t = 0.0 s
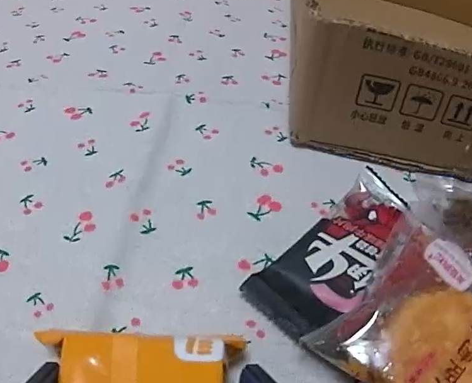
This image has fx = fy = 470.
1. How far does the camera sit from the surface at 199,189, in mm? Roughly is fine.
221
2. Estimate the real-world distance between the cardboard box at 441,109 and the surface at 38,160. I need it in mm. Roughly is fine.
208
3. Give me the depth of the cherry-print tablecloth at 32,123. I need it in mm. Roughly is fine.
248
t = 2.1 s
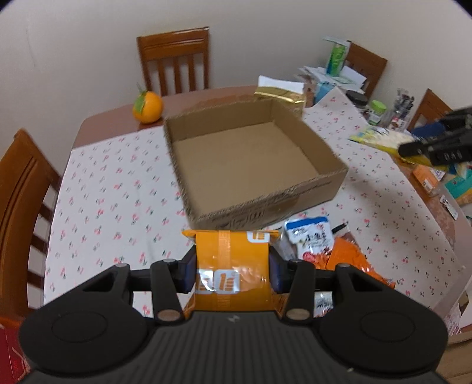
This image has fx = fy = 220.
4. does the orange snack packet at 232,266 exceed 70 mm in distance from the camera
Yes.
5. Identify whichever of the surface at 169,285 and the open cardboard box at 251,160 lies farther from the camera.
open cardboard box at 251,160
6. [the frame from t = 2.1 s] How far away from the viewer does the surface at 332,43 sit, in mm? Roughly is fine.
1134
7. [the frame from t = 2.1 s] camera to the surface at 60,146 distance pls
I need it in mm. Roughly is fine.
1109
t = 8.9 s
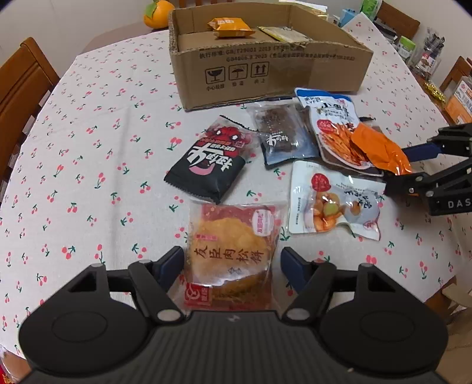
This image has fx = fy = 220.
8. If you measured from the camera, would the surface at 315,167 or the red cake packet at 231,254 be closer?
red cake packet at 231,254
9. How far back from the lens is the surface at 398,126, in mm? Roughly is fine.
235
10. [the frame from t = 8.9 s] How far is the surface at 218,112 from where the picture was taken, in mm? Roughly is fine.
229
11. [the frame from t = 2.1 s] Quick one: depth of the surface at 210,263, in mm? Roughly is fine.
131
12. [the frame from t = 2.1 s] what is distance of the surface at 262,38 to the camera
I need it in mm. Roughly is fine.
1043
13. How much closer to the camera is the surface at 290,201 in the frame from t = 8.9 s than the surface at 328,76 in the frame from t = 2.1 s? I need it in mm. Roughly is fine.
905
